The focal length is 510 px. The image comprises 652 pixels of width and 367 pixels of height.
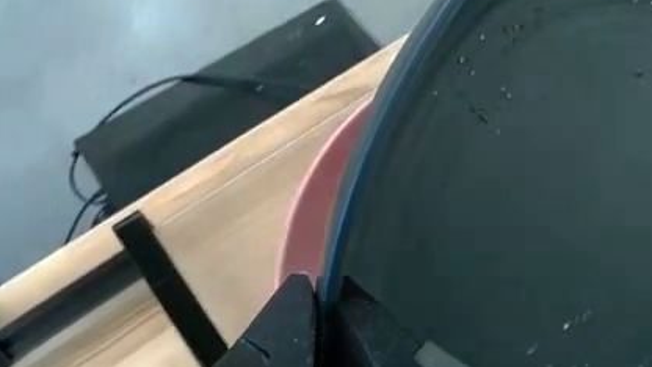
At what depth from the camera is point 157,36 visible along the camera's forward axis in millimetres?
1217

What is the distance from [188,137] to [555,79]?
651mm

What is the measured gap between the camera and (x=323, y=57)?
30.93 inches

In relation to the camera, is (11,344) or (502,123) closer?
(502,123)

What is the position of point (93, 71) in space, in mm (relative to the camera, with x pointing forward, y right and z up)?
(1168, -552, 266)

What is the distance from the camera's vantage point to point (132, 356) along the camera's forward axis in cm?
31.2

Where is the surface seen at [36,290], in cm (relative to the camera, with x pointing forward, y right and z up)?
(30.0, -18.2, -6.7)

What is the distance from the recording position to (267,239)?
20.0 centimetres

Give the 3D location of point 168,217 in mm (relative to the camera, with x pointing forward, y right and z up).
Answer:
(195, -62, -13)

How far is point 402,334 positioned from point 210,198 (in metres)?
0.14

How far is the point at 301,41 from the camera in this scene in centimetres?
78.9

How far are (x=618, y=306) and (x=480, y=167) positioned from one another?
6.8 cm

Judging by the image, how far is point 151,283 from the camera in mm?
163

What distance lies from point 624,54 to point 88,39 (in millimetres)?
1270

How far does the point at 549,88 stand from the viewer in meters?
0.13

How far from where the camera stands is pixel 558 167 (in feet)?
0.43

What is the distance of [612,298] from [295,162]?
0.388 feet

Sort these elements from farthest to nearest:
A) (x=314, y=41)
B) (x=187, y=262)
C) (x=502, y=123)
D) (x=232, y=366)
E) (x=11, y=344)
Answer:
1. (x=314, y=41)
2. (x=11, y=344)
3. (x=187, y=262)
4. (x=502, y=123)
5. (x=232, y=366)

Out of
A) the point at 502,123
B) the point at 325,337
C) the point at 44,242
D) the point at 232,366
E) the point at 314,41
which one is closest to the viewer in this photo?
the point at 232,366

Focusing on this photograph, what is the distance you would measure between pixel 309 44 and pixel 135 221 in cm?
66.6

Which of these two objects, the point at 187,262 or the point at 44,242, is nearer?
the point at 187,262

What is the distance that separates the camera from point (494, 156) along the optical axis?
124 millimetres

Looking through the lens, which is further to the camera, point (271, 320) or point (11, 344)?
point (11, 344)
